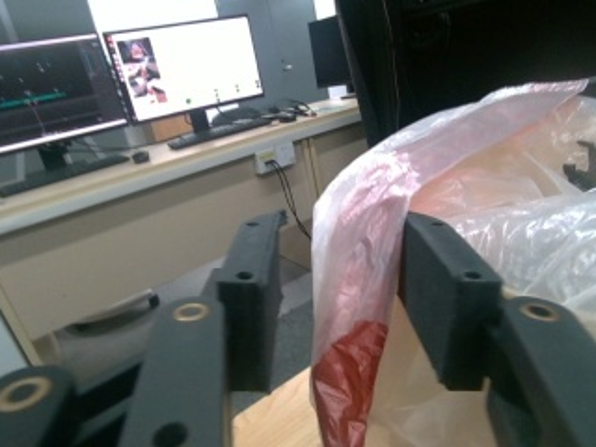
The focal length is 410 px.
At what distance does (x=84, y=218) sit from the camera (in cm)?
124.7

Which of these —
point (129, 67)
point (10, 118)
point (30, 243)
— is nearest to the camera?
point (30, 243)

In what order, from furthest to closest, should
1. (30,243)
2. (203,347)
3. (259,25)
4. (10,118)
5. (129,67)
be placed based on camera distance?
1. (259,25)
2. (129,67)
3. (10,118)
4. (30,243)
5. (203,347)

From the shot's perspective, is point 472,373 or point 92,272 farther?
point 92,272

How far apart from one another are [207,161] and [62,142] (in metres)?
0.593

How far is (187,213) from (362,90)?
75.7cm

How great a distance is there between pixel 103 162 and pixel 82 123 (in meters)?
0.191

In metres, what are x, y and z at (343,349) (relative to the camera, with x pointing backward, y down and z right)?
(-0.106, 0.033, 0.012)

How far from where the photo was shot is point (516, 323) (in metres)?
0.068

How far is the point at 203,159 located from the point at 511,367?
55.37 inches

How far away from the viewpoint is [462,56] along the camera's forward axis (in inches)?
53.14

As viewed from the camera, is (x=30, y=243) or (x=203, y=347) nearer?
(x=203, y=347)

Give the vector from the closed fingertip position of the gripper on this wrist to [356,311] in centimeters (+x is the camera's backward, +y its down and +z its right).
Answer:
(0.7, 1.6, 0.5)

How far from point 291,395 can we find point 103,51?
1.534 metres

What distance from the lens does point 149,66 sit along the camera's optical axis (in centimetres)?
159.8

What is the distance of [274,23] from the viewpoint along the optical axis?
4701mm

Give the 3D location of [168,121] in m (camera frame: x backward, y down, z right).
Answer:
(-1.906, -0.478, -0.610)

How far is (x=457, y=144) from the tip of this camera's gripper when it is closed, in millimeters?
77

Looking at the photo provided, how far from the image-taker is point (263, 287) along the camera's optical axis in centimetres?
7.6

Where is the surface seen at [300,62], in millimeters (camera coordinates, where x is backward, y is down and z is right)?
(-5024, -2004, 34)

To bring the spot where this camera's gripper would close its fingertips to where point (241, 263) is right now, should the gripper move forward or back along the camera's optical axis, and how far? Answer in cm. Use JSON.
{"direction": "back", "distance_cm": 3.2}

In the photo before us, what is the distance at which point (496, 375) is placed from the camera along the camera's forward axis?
0.239ft

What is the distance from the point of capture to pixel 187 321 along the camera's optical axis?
68 mm

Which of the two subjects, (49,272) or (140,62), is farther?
(140,62)

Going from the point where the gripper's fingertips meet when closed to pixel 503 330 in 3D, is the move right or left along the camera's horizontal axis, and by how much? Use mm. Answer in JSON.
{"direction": "right", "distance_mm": 25}

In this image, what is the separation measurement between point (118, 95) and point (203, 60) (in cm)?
37.8

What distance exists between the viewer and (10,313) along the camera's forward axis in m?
1.192
